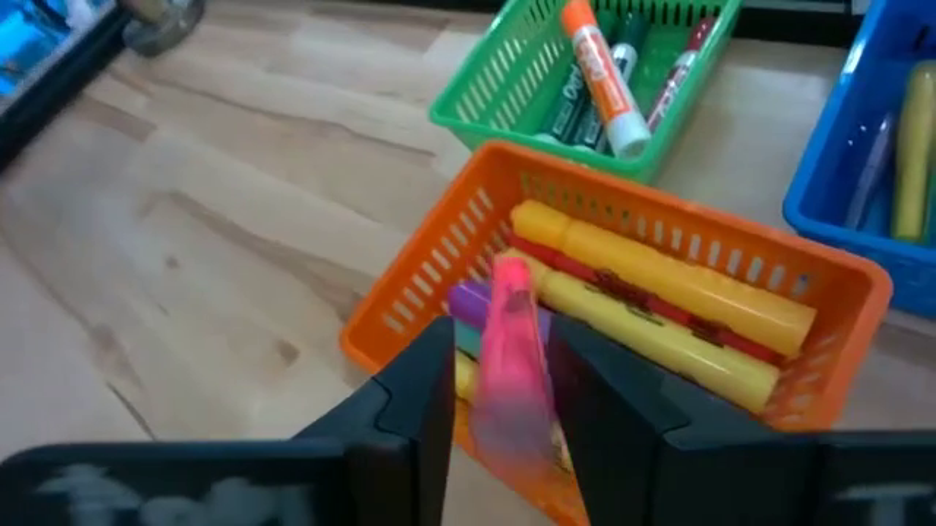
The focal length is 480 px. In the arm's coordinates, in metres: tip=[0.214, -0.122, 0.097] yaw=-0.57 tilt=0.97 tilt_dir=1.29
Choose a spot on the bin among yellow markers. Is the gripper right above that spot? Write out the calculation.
Bin among yellow markers: at (660, 298)
Spot straight below the gripper: (592, 432)
Gap right in the picture ≈ 0.037 m
Gap up in the picture ≈ 0.043 m
Picture right, in the arm's axes = (cos(yaw), sin(yaw)) = (cos(-0.57), sin(-0.57)) = (0.842, -0.540)
Picture up, in the arm's axes = (-sin(yaw), cos(yaw)) = (0.540, 0.842)
Move = gap right * picture right + gap up * picture up = 0.037 * (0.842, -0.540) + 0.043 * (0.540, 0.842) = (0.054, 0.016) m
New position = tip + move = (0.214, -0.122) + (0.054, 0.016) = (0.268, -0.106) m
Length of the move = sqrt(0.054^2 + 0.016^2) = 0.056 m
Lined up (within 0.02 m)? 0.056 >= 0.02, so no
